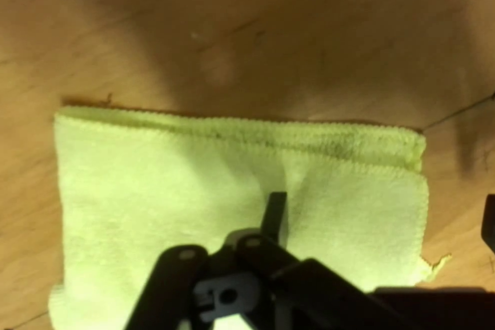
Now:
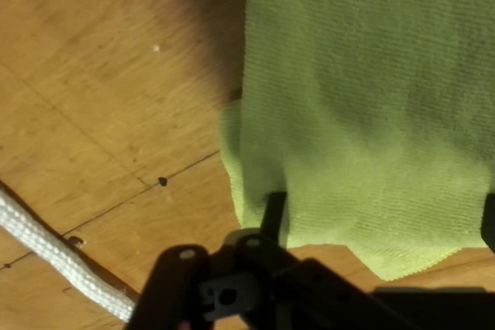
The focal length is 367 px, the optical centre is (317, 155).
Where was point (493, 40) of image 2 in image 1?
hidden
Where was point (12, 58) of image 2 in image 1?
out of view
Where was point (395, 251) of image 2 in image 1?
out of view
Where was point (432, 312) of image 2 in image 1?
on the gripper
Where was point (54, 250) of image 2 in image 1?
out of view
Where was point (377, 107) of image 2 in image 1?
hidden
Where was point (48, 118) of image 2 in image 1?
out of view
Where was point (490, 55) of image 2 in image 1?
hidden
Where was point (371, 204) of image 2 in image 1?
out of view
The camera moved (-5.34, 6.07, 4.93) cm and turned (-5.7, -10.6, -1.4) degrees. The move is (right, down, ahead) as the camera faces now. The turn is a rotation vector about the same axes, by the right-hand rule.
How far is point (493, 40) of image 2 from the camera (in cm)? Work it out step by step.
Match in image 1: hidden, so can't triangulate
Depth ≈ 13.0 cm
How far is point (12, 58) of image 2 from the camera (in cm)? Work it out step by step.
Match in image 1: out of view, so can't triangulate
Depth ≈ 16.3 cm
